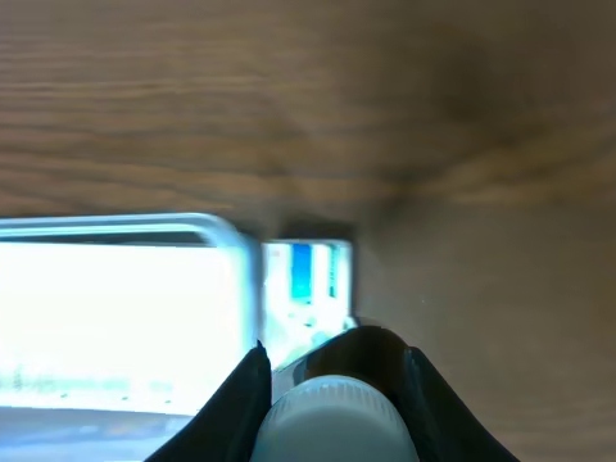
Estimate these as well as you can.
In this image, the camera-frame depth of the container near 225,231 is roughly 0.28 m.
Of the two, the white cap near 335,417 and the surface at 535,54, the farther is the surface at 535,54.
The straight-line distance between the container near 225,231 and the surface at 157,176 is 0.06 m.
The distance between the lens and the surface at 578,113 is 0.25 m.
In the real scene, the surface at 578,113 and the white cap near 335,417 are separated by 0.27 m, point to point.
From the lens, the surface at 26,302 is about 0.27 m away.
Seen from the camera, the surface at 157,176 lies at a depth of 0.29 m.
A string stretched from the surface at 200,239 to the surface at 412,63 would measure 0.18 m.
